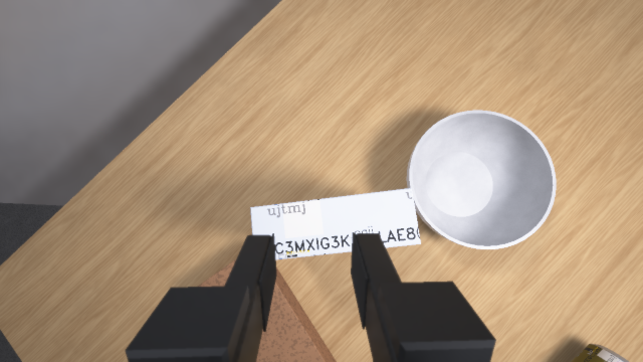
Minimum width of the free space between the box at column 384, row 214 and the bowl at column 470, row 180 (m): 0.026 metres
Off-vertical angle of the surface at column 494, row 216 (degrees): 48°
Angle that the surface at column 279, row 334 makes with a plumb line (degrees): 90°
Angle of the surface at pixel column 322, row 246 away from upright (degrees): 90°
